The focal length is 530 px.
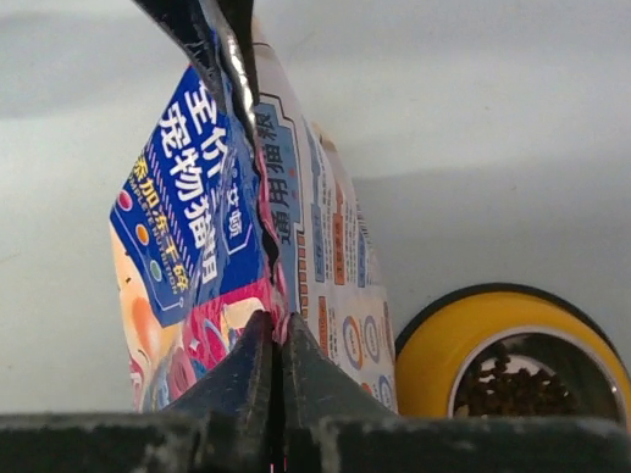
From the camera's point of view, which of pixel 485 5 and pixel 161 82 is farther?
pixel 485 5

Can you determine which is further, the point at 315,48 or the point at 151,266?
the point at 315,48

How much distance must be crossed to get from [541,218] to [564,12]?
0.21m

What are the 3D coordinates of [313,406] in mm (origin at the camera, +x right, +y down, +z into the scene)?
(0, 26, 81)

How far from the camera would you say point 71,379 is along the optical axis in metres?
0.39

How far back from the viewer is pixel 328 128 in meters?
0.46

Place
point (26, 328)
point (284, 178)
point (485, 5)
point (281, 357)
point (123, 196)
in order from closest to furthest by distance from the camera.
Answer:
point (281, 357)
point (284, 178)
point (123, 196)
point (26, 328)
point (485, 5)

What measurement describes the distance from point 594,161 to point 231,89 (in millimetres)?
440

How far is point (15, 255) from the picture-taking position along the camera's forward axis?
1.312 feet

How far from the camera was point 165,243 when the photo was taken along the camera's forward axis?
25.1 cm

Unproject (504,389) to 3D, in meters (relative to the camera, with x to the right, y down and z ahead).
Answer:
(0.150, 0.122, 0.423)

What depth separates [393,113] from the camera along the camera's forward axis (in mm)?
473

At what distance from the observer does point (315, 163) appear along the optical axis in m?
0.22

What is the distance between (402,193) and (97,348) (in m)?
0.28

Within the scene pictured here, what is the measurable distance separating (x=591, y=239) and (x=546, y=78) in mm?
153

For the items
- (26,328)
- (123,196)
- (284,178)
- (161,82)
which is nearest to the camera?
(284,178)

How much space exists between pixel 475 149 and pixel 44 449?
1.579 feet

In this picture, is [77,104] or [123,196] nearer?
[123,196]

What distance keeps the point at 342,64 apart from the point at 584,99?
8.92 inches

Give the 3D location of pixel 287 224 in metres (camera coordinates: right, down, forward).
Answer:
(-0.010, -0.004, 0.177)

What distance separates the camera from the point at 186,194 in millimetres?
229

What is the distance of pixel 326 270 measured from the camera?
0.688 feet

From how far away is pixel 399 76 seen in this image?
48.1 centimetres
